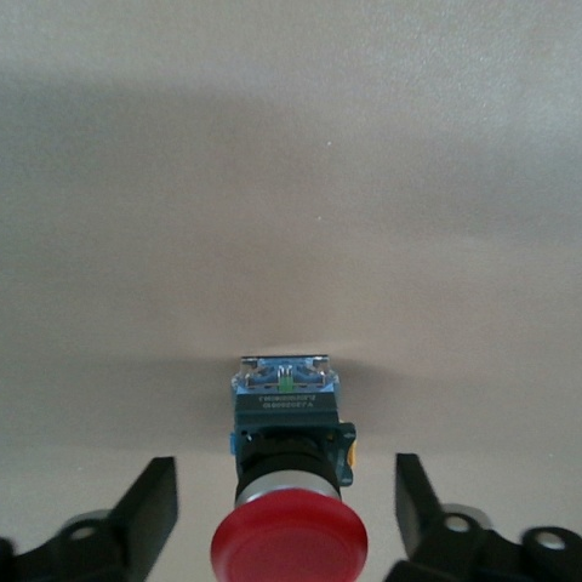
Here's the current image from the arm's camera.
How big is the sideways gap from the hand to the red button, and which way? Give it in centimeters. Reply in plain English. Answer: About 0.6 centimetres to the right, I think.
